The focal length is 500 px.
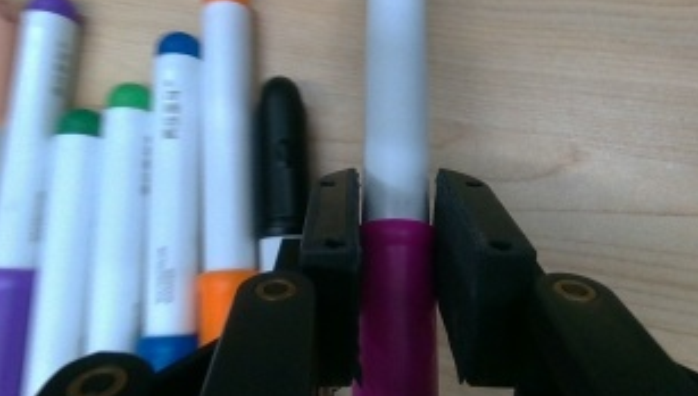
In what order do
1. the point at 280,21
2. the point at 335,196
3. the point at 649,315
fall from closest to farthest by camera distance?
1. the point at 335,196
2. the point at 649,315
3. the point at 280,21

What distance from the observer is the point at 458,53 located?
0.152 metres

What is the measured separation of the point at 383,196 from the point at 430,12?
0.270ft

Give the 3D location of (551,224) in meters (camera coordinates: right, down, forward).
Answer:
(0.057, 0.007, 0.141)

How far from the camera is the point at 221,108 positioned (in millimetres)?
142

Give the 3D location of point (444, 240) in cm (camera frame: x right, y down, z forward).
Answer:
(1.8, 0.8, 9.4)

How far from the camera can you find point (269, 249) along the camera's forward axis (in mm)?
132

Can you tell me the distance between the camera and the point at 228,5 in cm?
14.7

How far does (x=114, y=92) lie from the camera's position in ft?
0.481

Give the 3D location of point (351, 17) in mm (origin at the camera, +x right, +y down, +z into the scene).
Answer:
(1, -58, 158)

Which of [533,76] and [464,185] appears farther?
[533,76]

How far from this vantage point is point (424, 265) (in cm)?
9.5

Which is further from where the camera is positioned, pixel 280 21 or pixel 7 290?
pixel 280 21

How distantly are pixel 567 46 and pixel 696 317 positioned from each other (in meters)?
0.084

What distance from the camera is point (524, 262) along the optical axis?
74 millimetres

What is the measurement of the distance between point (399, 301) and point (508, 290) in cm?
2.3

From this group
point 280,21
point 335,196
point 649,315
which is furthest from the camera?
point 280,21

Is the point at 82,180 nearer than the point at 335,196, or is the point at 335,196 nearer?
the point at 335,196

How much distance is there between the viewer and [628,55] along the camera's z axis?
14.7 cm

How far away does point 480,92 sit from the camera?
0.149m

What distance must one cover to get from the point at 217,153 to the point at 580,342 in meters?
0.107

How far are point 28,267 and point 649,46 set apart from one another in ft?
0.633

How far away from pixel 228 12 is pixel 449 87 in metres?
0.070
